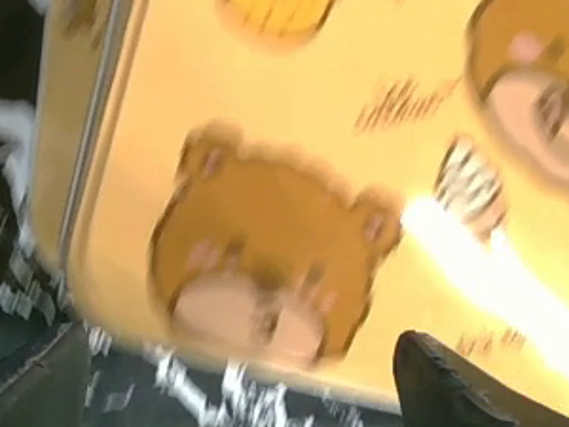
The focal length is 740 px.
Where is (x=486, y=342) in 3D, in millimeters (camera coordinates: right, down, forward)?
(55, 35, 201)

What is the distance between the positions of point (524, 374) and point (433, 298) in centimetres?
3.7

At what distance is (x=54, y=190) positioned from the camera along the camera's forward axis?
0.243 m

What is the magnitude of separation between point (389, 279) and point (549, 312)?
52 mm

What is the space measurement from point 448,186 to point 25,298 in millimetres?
141

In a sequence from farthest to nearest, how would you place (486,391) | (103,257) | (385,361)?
1. (385,361)
2. (103,257)
3. (486,391)

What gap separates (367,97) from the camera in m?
0.192

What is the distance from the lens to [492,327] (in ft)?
0.663

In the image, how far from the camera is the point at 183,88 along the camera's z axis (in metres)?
0.173

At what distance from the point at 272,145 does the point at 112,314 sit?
55 mm

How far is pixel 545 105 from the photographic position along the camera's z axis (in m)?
0.213

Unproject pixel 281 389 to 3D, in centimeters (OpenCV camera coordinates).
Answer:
(-0.1, 8.2, 33.8)

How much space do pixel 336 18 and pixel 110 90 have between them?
0.197 ft

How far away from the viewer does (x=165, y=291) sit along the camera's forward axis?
17.0 cm

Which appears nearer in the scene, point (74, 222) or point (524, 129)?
point (74, 222)

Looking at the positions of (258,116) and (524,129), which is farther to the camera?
(524,129)

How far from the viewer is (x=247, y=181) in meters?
0.178

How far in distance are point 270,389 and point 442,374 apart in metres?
0.221

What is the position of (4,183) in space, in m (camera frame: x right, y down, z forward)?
(-0.093, -0.010, 0.243)

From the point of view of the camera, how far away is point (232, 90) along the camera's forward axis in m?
0.178

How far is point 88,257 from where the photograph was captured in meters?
0.164

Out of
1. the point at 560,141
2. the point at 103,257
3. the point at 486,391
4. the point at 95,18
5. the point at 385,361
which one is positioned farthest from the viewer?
the point at 95,18

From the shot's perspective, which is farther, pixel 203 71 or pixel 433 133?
pixel 433 133
